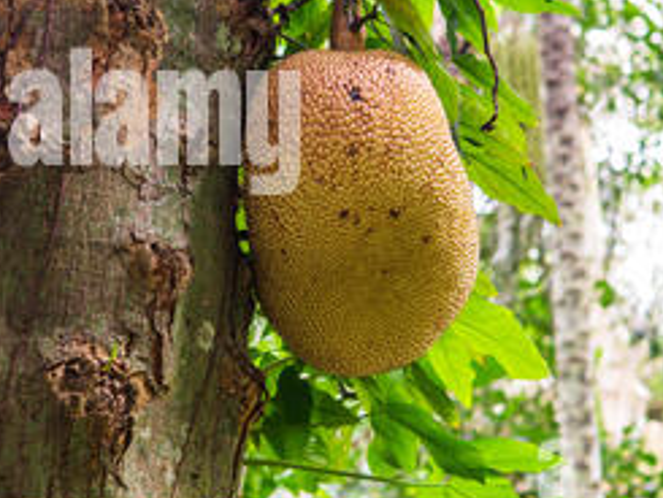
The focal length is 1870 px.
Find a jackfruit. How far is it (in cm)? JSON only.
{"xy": [363, 217], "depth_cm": 199.1}
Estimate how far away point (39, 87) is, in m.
1.914
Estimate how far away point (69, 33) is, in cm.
193.8
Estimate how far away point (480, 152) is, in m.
2.348
